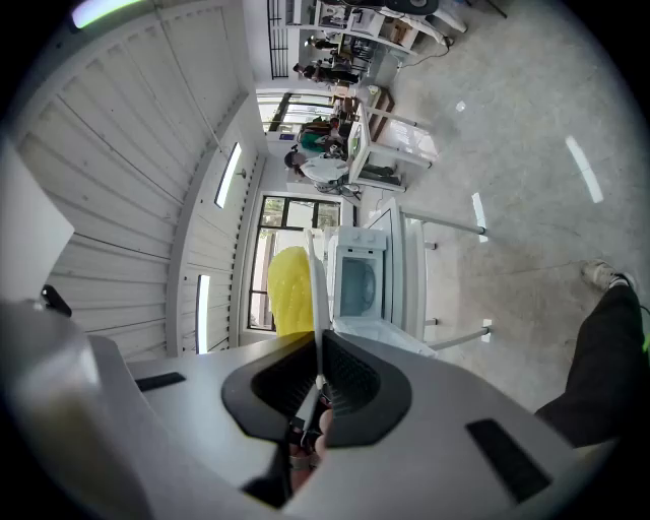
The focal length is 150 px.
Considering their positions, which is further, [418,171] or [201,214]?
[201,214]

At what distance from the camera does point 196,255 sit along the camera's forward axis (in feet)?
6.570

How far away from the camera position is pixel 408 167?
1695mm

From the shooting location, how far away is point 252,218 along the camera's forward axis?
12.270 ft

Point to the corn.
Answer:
(288, 296)

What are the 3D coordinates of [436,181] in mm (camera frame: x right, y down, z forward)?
(1137, -802, 1267)

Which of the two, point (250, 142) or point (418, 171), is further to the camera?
point (250, 142)

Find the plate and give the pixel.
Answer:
[321, 288]

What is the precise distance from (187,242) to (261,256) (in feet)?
7.630

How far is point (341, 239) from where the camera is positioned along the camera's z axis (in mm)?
701

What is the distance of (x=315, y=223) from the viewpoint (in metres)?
4.178

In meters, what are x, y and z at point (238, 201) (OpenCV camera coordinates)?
(-2.037, -1.367, 3.205)

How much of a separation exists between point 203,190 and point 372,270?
8.886 feet

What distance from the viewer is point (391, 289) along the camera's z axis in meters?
0.677

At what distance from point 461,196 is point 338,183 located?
54.55 inches

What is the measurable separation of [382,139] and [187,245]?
3.612 m

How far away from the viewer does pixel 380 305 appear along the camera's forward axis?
70.9cm

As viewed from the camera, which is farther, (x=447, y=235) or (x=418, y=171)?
(x=418, y=171)

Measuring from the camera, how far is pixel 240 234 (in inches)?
136.38
